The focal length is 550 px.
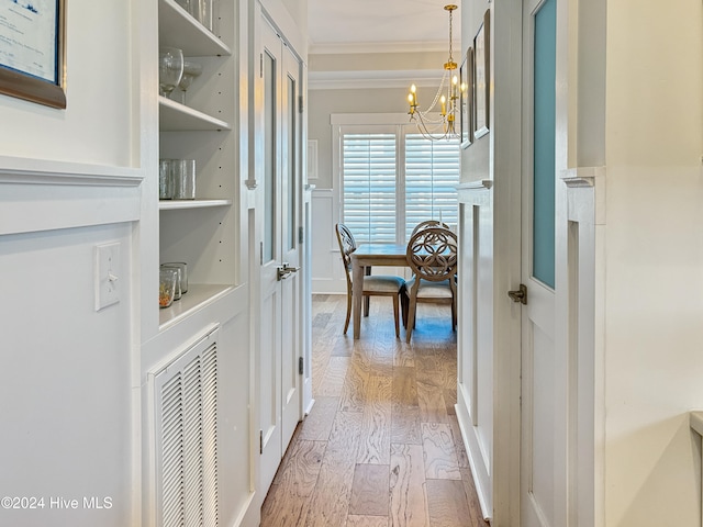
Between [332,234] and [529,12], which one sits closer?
[529,12]

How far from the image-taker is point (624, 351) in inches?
40.4

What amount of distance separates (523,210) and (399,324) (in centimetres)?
339

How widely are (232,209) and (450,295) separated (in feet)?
10.7

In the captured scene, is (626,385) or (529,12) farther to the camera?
(529,12)

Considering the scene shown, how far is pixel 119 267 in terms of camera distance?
1.05 m

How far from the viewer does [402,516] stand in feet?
7.01

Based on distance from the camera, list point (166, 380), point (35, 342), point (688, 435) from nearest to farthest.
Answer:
point (35, 342) → point (688, 435) → point (166, 380)

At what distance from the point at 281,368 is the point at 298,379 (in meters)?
0.40

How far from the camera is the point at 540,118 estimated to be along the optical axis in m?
1.70

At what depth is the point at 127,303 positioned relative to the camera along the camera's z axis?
1096 millimetres

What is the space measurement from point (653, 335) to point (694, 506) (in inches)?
12.9

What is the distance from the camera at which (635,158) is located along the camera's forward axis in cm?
100

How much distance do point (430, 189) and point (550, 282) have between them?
5.26 meters

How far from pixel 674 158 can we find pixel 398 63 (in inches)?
215

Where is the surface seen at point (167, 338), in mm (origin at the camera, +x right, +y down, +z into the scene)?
(-420, 172, 1266)

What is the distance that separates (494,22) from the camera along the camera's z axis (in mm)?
1921

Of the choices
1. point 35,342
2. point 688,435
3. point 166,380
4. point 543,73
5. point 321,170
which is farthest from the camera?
point 321,170

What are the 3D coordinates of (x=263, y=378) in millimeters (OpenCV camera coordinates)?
(-357, 463, 2236)

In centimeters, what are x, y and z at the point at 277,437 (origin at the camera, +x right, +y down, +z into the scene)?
(-33, 78, 249)

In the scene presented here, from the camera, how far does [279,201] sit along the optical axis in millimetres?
2520

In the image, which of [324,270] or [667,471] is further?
[324,270]

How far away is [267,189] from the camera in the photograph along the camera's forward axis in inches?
93.4
